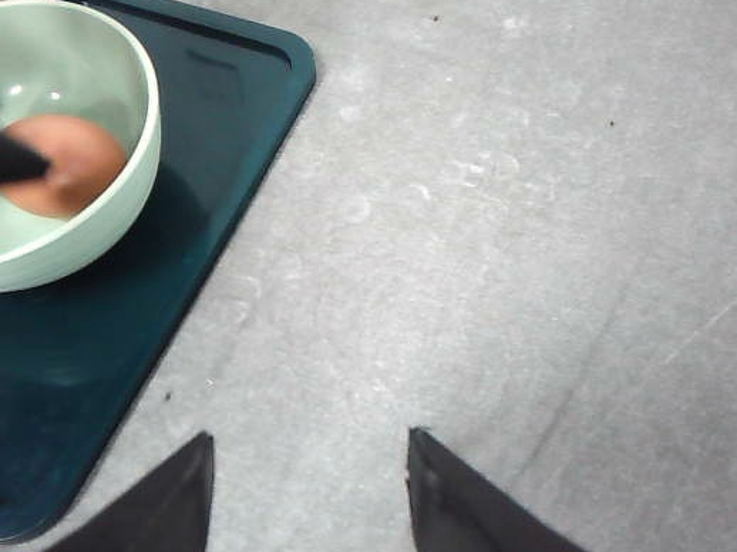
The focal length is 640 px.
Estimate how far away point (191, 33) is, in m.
0.34
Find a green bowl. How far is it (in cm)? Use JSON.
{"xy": [50, 57], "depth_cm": 28.8}
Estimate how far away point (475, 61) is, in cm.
32.7
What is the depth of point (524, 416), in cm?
24.6
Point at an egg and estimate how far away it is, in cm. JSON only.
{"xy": [86, 155], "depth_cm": 26.0}
